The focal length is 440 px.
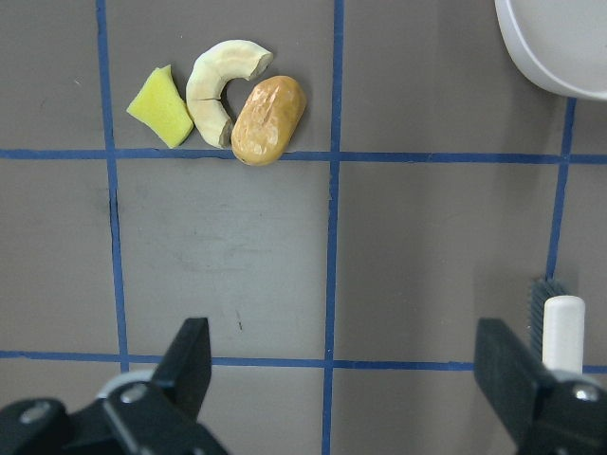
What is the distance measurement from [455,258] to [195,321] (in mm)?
390

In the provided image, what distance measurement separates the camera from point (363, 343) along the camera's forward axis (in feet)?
1.595

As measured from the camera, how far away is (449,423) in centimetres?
49.1

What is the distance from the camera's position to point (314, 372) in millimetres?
490

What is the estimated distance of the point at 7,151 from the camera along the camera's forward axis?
476 mm

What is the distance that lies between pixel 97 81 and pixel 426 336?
0.451m

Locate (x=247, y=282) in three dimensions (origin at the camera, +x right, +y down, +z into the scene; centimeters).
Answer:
(-6.7, 6.2, 48.4)

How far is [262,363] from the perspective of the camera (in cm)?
49.1

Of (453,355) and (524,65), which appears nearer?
(524,65)

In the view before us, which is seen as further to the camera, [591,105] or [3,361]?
[3,361]

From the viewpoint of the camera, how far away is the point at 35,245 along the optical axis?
0.485m

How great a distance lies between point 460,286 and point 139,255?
13.90 inches

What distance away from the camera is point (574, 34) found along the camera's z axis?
17.62 inches

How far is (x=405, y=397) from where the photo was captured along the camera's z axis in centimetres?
49.0

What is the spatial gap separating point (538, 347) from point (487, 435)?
115 mm

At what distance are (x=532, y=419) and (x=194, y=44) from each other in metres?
0.462

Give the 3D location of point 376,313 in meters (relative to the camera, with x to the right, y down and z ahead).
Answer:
(0.075, 0.096, 0.483)

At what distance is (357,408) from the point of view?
49.2 centimetres

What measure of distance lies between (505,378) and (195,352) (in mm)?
86

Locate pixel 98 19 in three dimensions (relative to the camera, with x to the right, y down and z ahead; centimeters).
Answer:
(-22.1, -21.9, 46.1)
